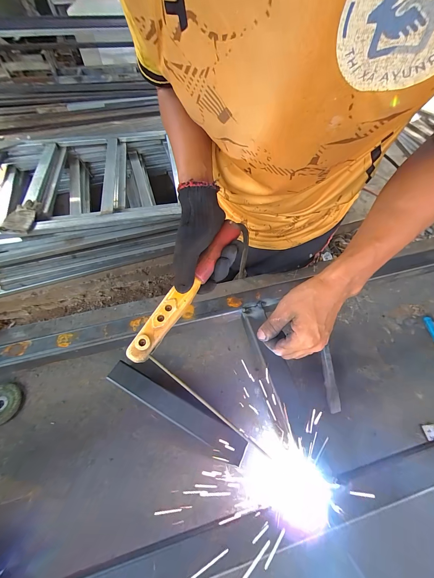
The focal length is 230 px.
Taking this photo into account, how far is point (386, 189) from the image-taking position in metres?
0.325

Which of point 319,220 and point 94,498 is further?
point 319,220

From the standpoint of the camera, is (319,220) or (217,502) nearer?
(217,502)

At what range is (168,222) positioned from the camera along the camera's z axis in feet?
4.156

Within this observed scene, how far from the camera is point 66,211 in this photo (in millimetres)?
1314

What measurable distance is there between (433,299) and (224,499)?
2.078ft

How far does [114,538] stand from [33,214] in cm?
126.2

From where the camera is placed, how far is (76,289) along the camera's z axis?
4.175ft

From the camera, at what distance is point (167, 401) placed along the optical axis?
0.416 m

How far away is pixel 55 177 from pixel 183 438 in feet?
5.152

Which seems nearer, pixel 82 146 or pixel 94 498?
pixel 94 498

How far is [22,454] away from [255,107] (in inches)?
23.09

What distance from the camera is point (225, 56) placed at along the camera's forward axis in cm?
19.5

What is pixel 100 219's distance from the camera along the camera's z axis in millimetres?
1105

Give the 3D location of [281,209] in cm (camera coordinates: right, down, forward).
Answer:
(11.0, -13.6, 40.0)

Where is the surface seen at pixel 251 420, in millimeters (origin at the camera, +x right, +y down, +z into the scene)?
(61, 236, 420)

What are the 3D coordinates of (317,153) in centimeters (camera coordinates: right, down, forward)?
(10.1, -13.6, 23.6)

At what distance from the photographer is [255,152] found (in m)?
0.266

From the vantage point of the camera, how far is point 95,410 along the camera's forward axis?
0.425 meters

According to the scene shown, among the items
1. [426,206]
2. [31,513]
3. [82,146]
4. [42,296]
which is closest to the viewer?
[426,206]

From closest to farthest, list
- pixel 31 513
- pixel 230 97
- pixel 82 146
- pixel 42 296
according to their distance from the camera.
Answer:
pixel 230 97 → pixel 31 513 → pixel 42 296 → pixel 82 146

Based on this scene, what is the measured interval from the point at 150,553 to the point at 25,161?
85.33 inches

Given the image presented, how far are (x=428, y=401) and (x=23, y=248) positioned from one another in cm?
142.2
